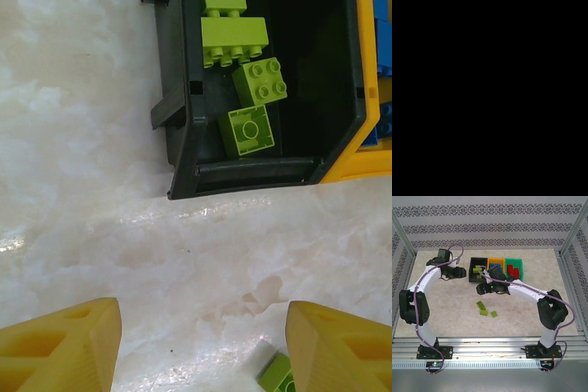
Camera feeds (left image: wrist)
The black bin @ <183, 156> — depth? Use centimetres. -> ~18 cm
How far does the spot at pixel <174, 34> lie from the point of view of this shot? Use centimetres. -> ~19 cm
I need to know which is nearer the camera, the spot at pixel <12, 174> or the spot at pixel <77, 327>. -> the spot at pixel <77, 327>
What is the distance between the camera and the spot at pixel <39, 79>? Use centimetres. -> ~20 cm
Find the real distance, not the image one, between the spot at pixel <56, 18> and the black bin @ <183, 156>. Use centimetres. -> ~13 cm
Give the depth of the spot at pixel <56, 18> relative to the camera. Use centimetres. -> ~21 cm
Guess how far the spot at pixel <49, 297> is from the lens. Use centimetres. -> ~21 cm
